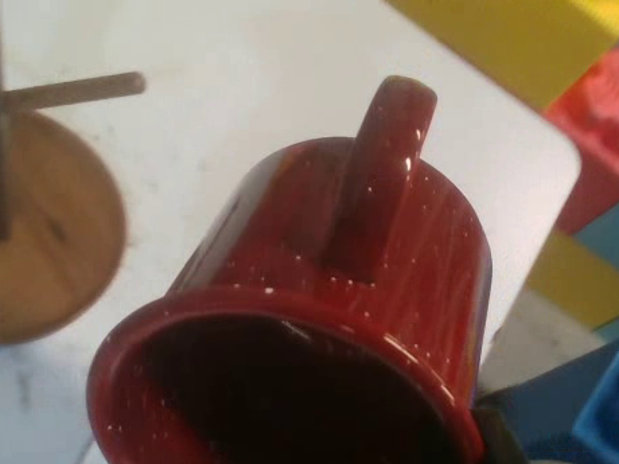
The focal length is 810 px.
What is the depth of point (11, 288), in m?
0.45
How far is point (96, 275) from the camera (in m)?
0.46
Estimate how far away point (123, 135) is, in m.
0.50
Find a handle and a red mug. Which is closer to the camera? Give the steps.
Handle: at (389, 140), depth ≈ 15.5 cm
Red mug: at (296, 369), depth ≈ 23.3 cm
Compare the depths: 15.5 < 23.3
Closer to the camera: handle
